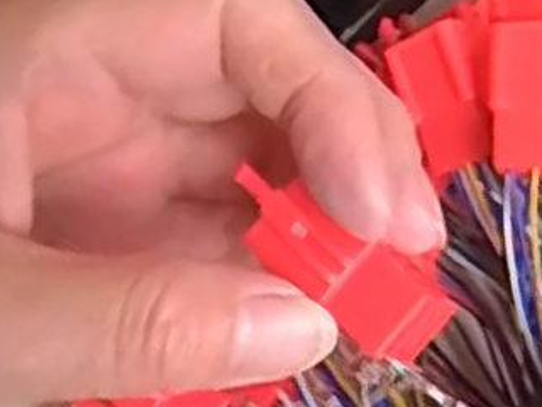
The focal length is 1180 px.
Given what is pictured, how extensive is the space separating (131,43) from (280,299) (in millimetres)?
45

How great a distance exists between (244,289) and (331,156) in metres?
0.024

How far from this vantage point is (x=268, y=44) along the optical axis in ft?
0.580

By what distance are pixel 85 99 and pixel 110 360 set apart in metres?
0.040

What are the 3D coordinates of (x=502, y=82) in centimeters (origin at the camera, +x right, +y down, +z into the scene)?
(4.6, -2.4, 23.4)

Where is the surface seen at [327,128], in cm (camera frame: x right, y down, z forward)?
(0.8, -1.1, 17.5)

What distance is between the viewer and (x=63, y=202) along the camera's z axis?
0.694 ft

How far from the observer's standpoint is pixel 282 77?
0.581 ft

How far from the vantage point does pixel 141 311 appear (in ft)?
0.570

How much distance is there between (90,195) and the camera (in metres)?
0.212

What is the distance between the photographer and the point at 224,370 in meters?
0.183

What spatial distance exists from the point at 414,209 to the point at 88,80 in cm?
5.4

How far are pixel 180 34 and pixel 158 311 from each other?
0.041 meters

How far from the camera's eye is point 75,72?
0.585 ft

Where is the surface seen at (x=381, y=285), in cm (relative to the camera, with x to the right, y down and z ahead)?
(1.8, 1.3, 18.6)

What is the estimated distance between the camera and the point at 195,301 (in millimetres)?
178

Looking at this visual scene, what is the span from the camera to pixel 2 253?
175mm
